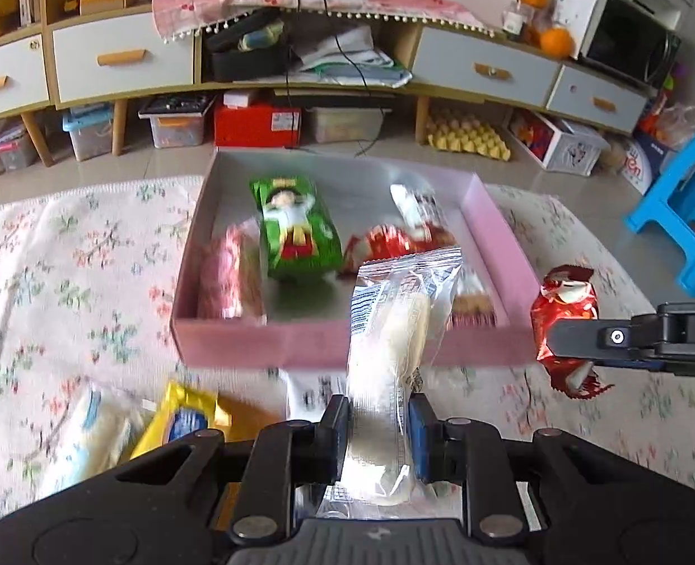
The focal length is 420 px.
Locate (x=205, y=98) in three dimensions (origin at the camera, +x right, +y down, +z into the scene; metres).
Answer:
(-0.357, -0.459, 0.928)

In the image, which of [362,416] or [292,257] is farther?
[292,257]

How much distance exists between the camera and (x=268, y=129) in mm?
1010

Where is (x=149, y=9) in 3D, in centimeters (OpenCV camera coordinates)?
(-44.6, -60.6, 69.9)

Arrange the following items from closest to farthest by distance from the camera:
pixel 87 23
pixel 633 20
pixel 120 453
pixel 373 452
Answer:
1. pixel 373 452
2. pixel 120 453
3. pixel 87 23
4. pixel 633 20

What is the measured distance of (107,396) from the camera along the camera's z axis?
21.0 centimetres

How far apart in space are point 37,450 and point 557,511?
0.26m

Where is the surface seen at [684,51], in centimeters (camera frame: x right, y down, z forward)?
(124.5, -91.5, 100.3)

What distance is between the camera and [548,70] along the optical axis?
40.13 inches

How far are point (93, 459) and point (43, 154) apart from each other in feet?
3.58

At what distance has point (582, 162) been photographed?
4.117ft

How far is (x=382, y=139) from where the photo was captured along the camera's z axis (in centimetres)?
115.6

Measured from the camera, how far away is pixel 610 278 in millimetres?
380

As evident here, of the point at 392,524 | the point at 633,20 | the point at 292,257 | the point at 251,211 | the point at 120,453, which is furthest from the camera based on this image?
the point at 633,20

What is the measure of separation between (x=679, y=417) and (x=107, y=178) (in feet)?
3.79

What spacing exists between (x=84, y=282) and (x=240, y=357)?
0.486ft

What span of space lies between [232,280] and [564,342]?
18.6 cm

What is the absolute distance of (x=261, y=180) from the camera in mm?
331

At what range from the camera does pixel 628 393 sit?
0.28m

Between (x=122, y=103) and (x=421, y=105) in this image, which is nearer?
(x=122, y=103)

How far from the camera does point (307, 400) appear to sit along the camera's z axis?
0.22 metres

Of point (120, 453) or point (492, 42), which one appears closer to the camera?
point (120, 453)

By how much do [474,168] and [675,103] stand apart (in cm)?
98.8
